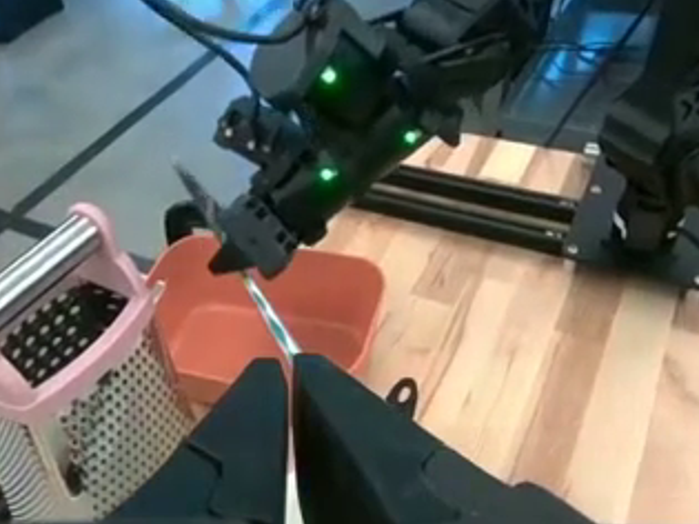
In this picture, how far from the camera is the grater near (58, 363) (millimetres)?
408
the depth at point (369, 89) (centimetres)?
46.2
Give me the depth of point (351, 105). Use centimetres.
46.1
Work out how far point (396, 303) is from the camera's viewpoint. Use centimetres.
70.8
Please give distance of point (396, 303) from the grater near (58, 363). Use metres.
0.370
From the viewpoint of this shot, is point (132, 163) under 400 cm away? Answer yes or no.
yes
